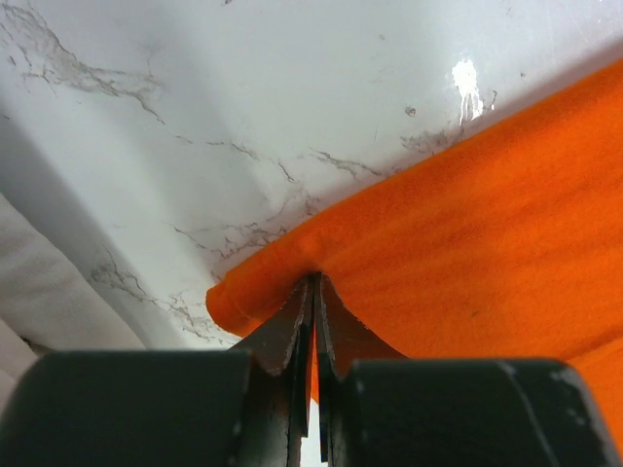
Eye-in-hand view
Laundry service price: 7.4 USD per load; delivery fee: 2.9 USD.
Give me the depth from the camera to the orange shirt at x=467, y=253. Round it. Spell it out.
Six inches.
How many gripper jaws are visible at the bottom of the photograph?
Two jaws
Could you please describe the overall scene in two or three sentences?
A piece of orange fabric lies on a glossy white surface with grey, marble-like veining. The two dark jaws of a gripper extend from the bottom of the view and meet near the edge of the fabric. Some pale fabric is also visible at the left side.
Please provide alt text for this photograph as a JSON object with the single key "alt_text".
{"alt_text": "Dark gripper jaws at the edge of an orange cloth lying on a white, marble-patterned surface"}
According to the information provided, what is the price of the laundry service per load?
7.4 USD per load
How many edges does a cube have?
Twelve edges
